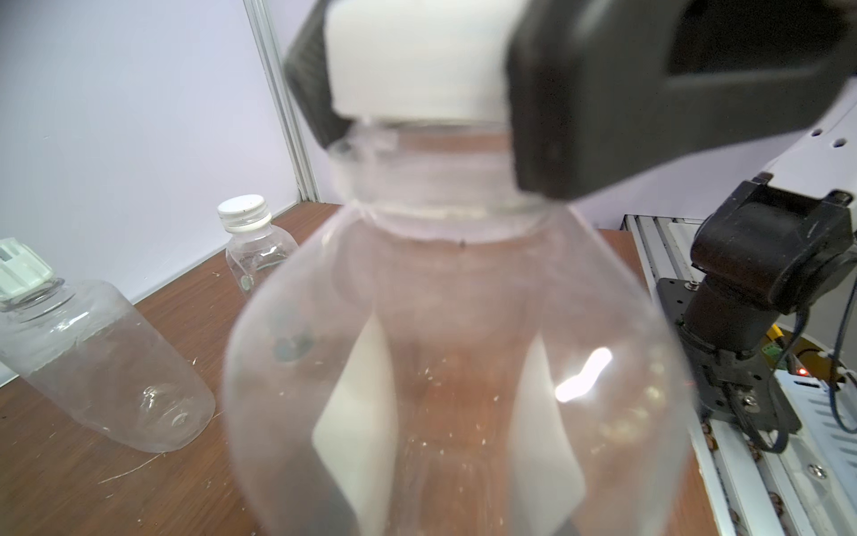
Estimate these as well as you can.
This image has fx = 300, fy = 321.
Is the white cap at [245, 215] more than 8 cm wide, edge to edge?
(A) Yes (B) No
B

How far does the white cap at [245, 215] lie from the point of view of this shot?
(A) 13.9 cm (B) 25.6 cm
B

